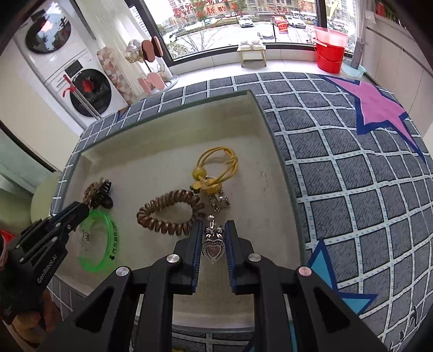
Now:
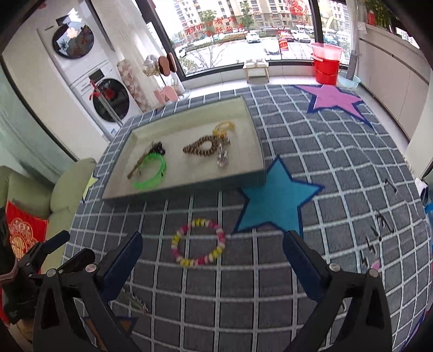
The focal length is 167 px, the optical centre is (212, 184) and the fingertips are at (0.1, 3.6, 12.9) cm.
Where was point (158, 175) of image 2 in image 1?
[105, 259]
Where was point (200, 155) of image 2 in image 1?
[169, 232]
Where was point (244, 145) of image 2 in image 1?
[260, 210]
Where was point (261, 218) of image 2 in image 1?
out of view
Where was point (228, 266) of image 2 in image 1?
out of view
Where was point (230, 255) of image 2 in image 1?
out of view
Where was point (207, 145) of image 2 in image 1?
[184, 211]
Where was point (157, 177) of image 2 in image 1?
[106, 262]
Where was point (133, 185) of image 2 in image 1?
[81, 264]
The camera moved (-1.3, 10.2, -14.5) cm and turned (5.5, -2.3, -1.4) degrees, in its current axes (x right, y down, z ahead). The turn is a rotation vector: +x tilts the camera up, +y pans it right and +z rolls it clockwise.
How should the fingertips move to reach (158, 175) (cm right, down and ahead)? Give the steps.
Match in image 1: (105, 259)
Lens distortion: too large to triangulate
Depth ≈ 27.3 cm
Right of the camera ≈ -9.1 cm
Down from the camera ≈ -1.6 cm
Offset = (right, down, depth) − fingertips = (-9.1, -1.6, 27.3) − (0.1, 3.6, 12.9) = (-9.2, -5.2, 14.4) cm
If I closed now, would that point be between the fingertips? no
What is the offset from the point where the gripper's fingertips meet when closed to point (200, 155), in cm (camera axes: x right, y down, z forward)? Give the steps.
Match in image 1: (169, 232)
Lens distortion: small
With the camera's turn undone = (169, 232) rotated by (-5.5, 2.3, 1.4) degrees = (173, 248)
Disparity in y = 248 − 155 = 93 px
Pixels from centre = 248 − 184 = 64 px
Depth = (focal length × move down − pixels from centre × move ahead) ÷ disparity = (167 × 10.2 − 64 × (-14.5)) ÷ 93 = (1703.4 − (-928)) ÷ 93 = 2631.4 ÷ 93 = 28.3 cm
Right of the camera = (x − centre x) × depth ÷ focal length = (200 − 212) × 28.3 ÷ 167 = -2.0 cm
Down from the camera = (y − centre y) × depth ÷ focal length = (155 − 184) × 28.3 ÷ 167 = -4.9 cm
Offset = (right, down, depth) − fingertips = (-2.0, -4.9, 28.3) − (0.1, 3.6, 12.9) = (-2.1, -8.5, 15.4) cm
If I closed now, would that point be between the fingertips? no
